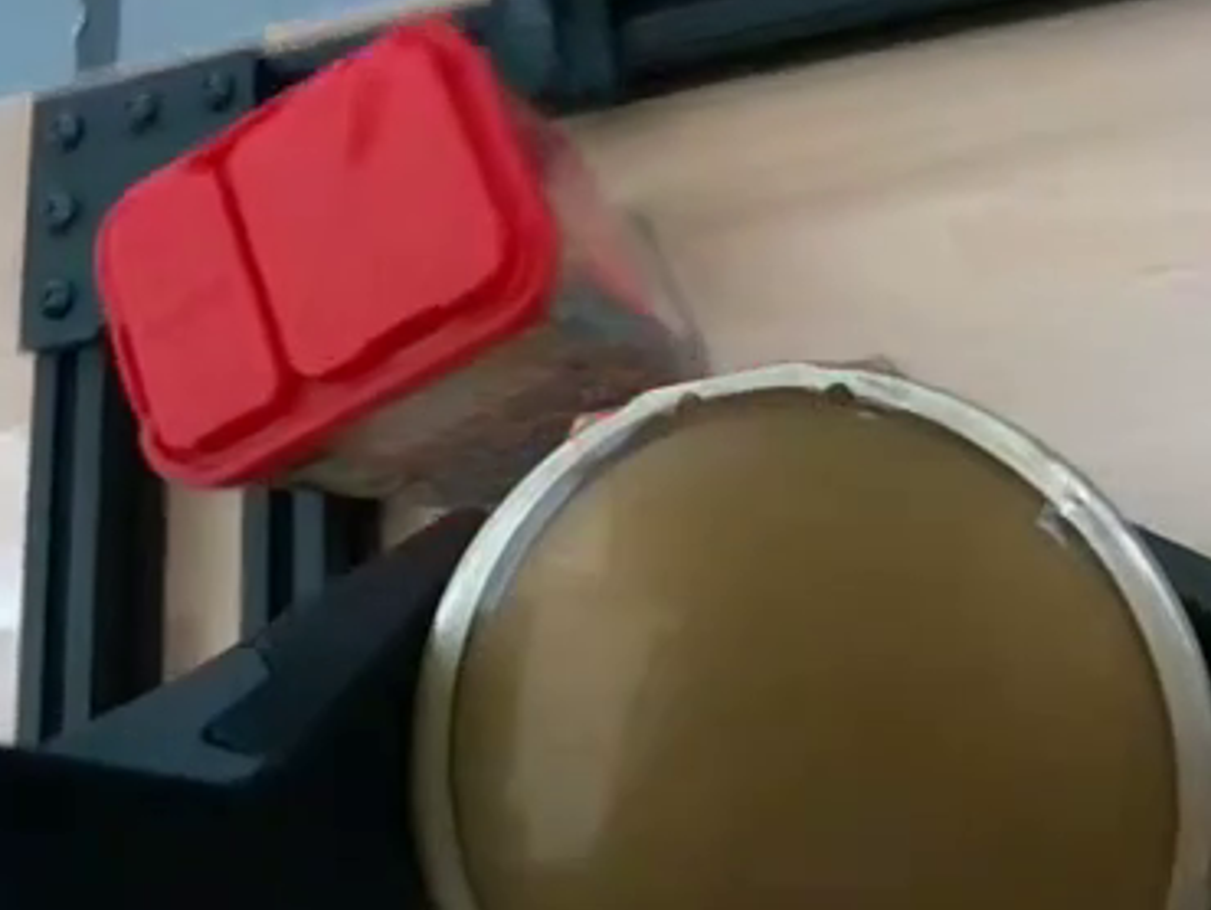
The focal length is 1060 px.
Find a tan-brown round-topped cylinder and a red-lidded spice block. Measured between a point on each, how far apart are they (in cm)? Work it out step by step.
Tan-brown round-topped cylinder: pixel (813, 675), depth ≈ 7.6 cm
Red-lidded spice block: pixel (348, 243), depth ≈ 13.9 cm
Gap in the image plane ≈ 6.5 cm
Depth gap = 13.9 − 7.6 = 6.3 cm
Total distance = √(gap in the image plane² + depth gap²) = √(6.5² + 6.3²) = 9.1 cm
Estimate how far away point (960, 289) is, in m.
0.194
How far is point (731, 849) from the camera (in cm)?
7.4
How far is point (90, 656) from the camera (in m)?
0.213
